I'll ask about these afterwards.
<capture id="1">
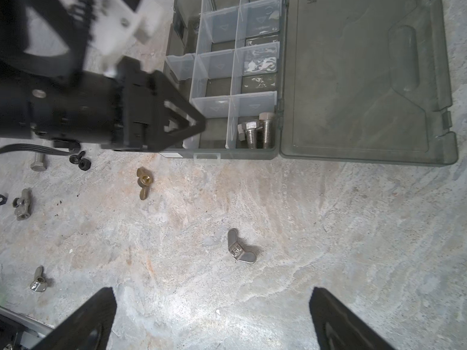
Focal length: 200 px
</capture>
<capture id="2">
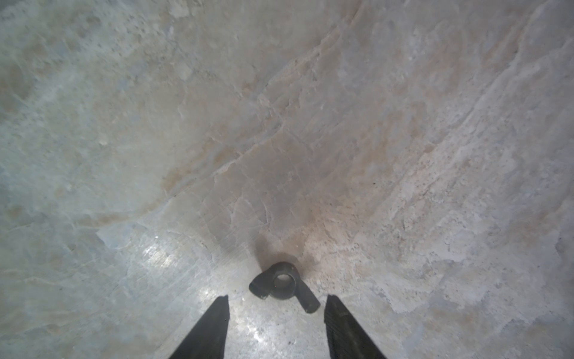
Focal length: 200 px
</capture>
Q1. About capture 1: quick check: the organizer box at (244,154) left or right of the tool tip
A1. Relative to the gripper, the organizer box at (244,154) is on the right.

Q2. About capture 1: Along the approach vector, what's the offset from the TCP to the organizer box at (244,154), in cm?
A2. The remaining forward travel before the fingers are even with the organizer box at (244,154) is 21.5 cm.

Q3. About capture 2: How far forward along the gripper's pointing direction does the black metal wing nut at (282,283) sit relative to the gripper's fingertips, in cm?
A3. Measured along the approach axis, the fingertips are short of the black metal wing nut at (282,283) by 2.3 cm.

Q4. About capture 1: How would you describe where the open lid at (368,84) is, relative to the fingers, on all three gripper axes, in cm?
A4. For the jaws to reach the open lid at (368,84), they need to travel 23.0 cm to the right, 7.6 cm up and 25.4 cm forward.

